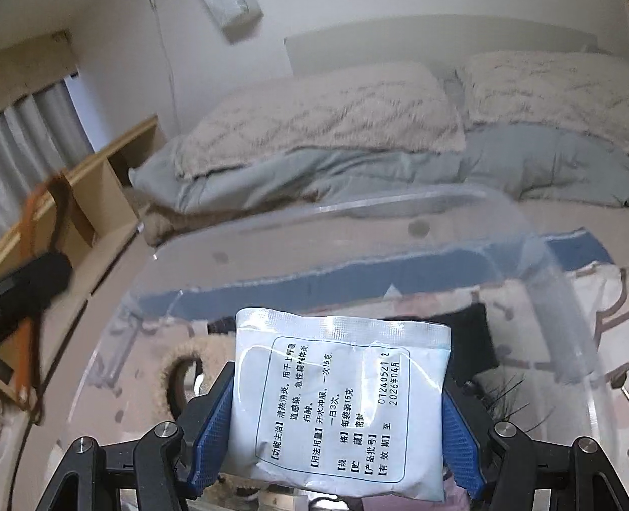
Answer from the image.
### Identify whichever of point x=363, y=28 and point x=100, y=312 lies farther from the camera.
Point x=363, y=28.

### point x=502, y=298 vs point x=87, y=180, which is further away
Point x=87, y=180.

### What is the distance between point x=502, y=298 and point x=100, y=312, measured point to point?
~82.0 centimeters.

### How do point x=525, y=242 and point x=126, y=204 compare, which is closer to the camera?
Point x=525, y=242.

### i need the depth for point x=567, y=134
~47.4 centimeters.

